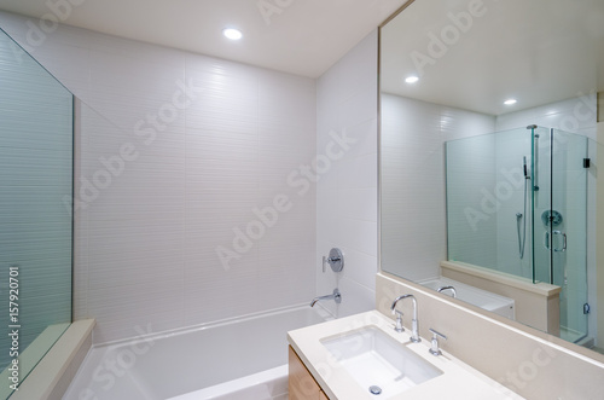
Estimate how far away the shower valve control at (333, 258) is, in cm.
189.9
